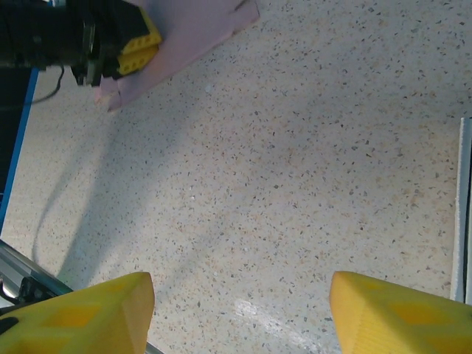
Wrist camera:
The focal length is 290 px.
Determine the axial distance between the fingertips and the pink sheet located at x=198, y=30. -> Something like 30.9 centimetres.
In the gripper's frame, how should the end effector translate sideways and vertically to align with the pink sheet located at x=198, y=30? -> It's 4.8 centimetres left and 8.0 centimetres up in the gripper's frame.
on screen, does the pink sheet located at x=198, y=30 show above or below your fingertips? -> In the photo, the pink sheet located at x=198, y=30 is above the fingertips.
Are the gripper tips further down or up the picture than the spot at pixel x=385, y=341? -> The gripper tips are further up in the picture.
